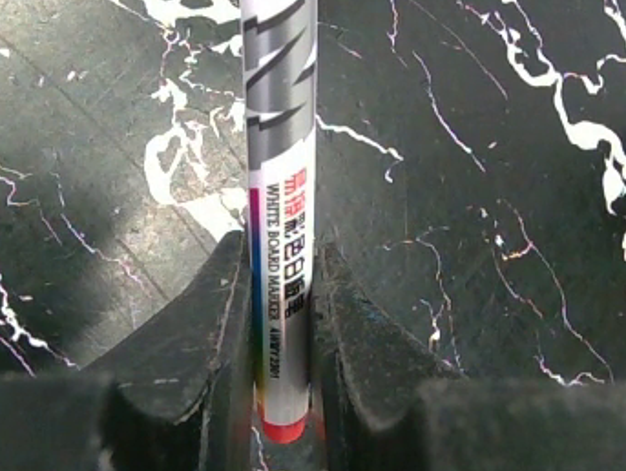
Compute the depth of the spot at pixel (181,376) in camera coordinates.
8.0 centimeters
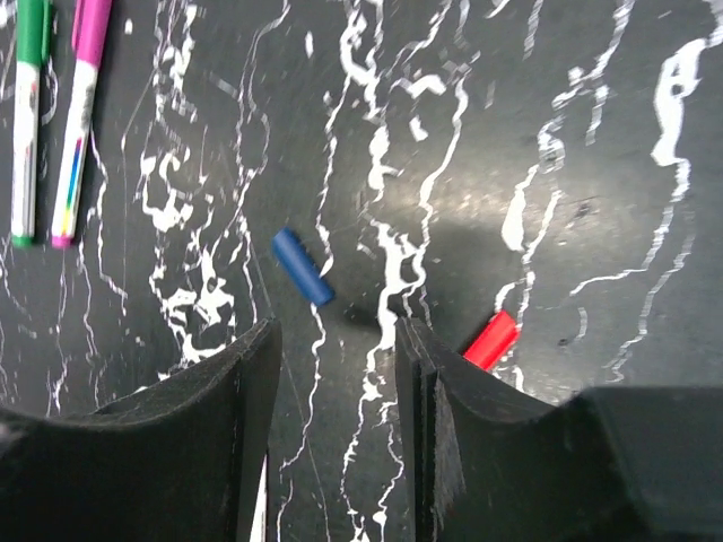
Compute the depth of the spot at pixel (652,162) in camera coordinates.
19.4 centimeters
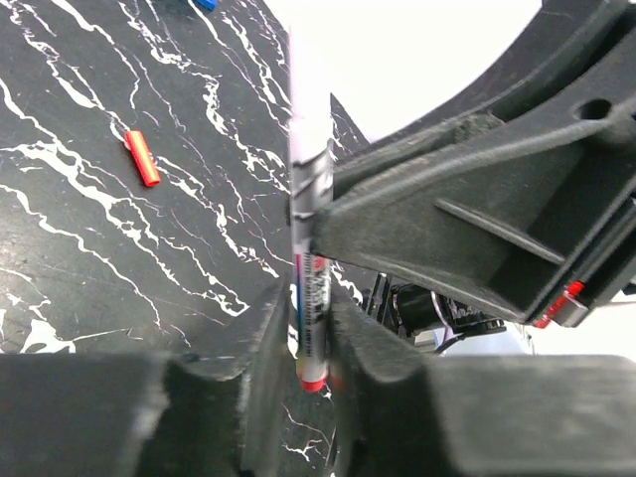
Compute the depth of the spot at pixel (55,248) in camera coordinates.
23.3 centimeters
